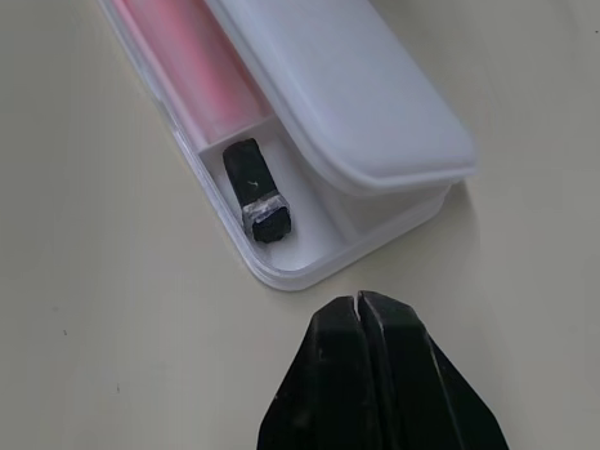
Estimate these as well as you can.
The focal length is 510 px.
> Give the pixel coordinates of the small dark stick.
(258, 188)
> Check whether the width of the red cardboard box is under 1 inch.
I'd need a view that shows the red cardboard box, and this one doesn't.
